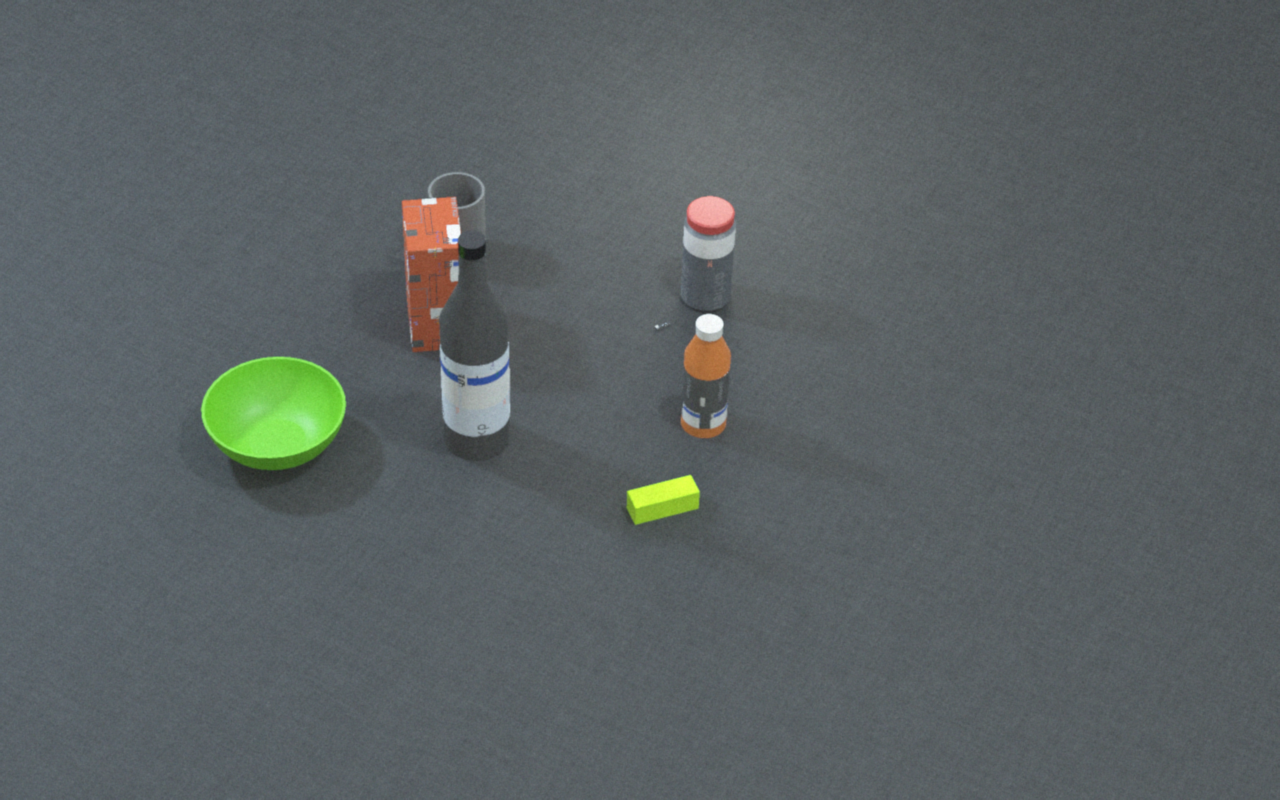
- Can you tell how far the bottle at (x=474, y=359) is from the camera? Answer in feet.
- Roughly 9.1ft.
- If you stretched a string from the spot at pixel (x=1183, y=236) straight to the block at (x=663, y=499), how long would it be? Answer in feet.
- Roughly 2.7ft in a straight line.
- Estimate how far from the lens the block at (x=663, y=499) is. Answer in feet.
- The depth is 9.3ft.
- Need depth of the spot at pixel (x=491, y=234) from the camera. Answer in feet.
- The depth is 10.4ft.
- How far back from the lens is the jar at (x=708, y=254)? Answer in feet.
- It's about 9.9ft away.
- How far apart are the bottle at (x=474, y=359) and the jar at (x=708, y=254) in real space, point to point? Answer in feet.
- I'd say 1.2ft.
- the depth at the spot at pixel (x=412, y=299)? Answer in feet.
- That's 9.7ft.
